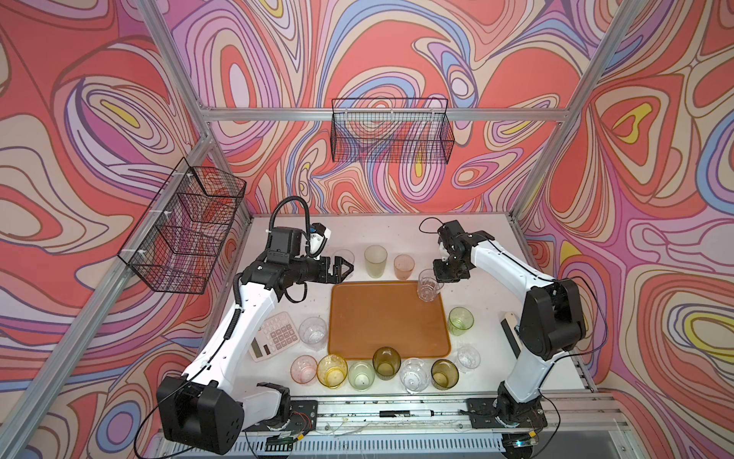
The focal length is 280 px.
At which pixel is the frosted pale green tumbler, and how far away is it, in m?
(376, 254), 0.977 m
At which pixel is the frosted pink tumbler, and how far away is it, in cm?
(403, 264), 101.8 cm
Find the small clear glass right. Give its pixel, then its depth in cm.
(468, 358), 83.4 cm
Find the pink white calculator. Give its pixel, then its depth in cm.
(278, 332), 88.1 cm
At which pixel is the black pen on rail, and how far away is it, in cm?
(382, 414), 75.3 cm
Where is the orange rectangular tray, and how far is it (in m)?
(365, 318), 0.924 m
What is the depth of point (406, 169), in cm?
110.8
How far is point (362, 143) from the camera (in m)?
1.02
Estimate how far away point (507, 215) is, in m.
1.25
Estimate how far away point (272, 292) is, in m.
0.52
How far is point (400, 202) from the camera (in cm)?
123.6
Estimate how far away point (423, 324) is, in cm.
90.8
